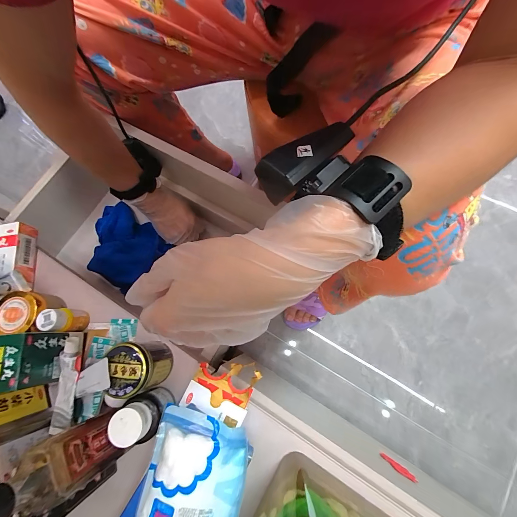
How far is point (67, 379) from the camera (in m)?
0.268
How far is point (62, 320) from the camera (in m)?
0.299
